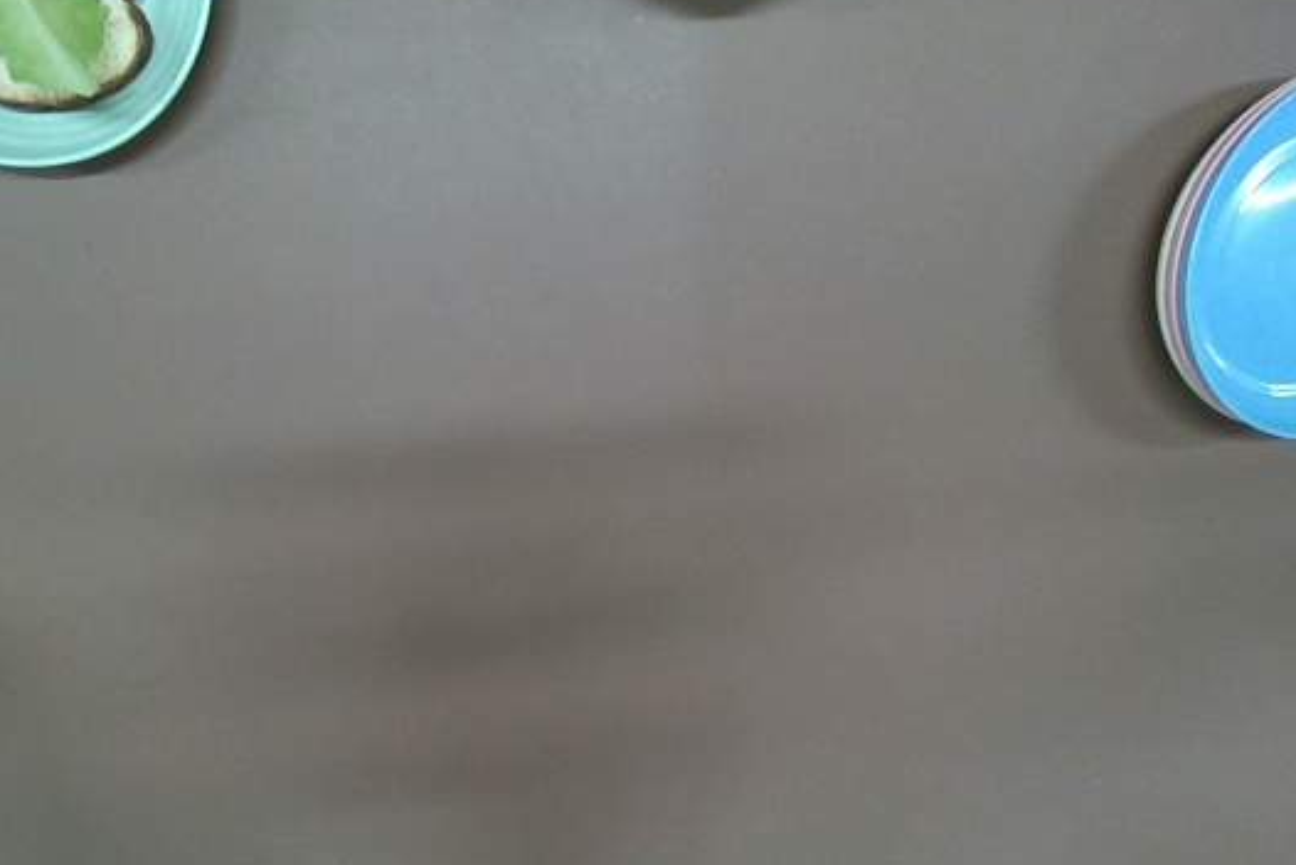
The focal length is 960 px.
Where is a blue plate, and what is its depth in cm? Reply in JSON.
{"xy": [1282, 259], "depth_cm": 54.4}
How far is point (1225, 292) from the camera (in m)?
0.546
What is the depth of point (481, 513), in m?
0.563
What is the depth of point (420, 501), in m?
0.557
